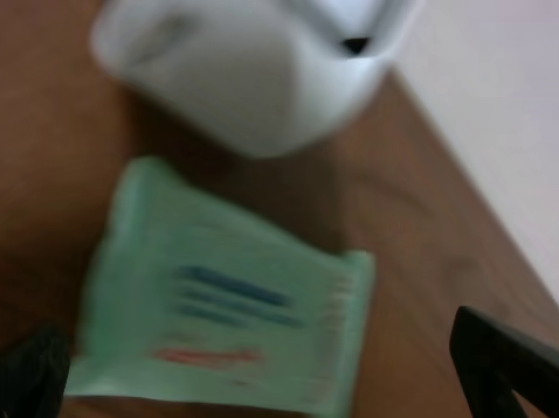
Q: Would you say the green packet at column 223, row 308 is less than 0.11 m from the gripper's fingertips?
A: yes
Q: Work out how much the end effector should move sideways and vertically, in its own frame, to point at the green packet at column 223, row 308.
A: left: 0.011 m / down: 0.033 m
